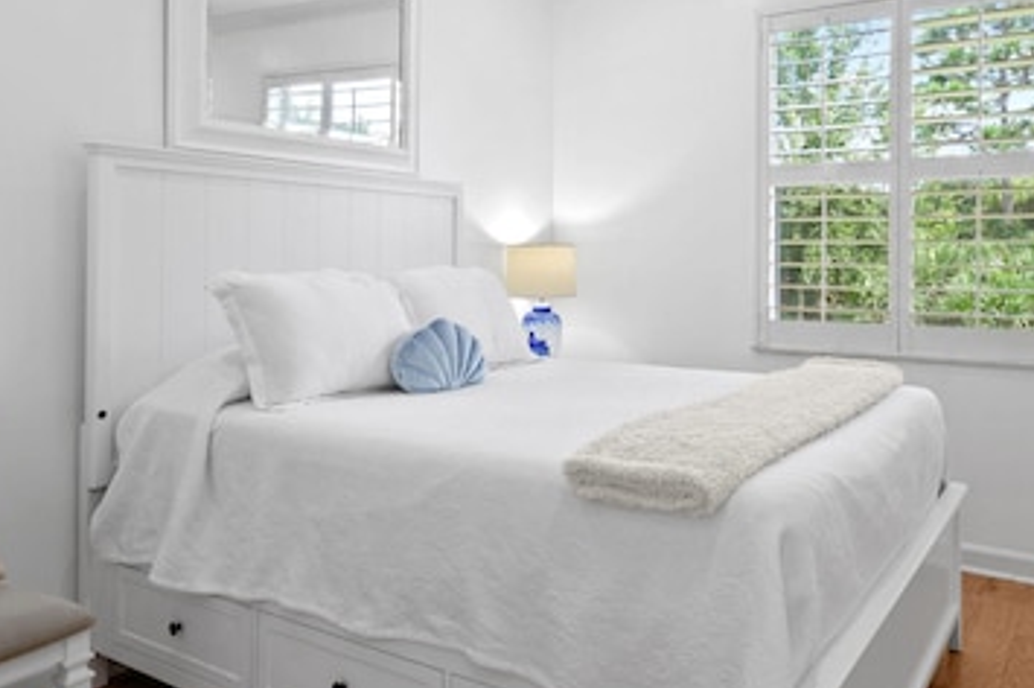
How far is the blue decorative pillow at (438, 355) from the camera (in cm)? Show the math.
Opposite edges: (388, 360), (486, 360)
Physical span ≈ 29.5 cm
Apparent span = 486 − 388 = 98 px
Focal length ≈ 940 px
Depth = focal length × physical span / apparent span = 940 × 29.5 / 98 = 283.0 cm
